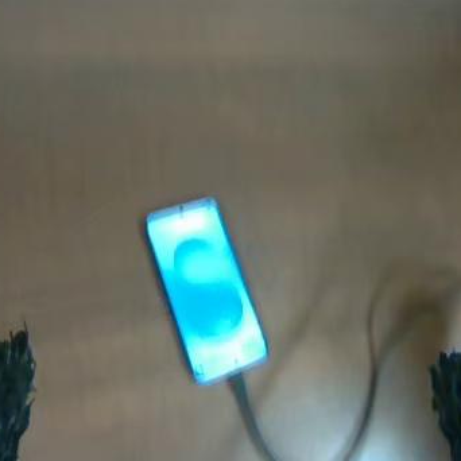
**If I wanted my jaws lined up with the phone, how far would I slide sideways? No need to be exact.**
0.03 m left

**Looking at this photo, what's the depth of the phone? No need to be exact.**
0.41 m

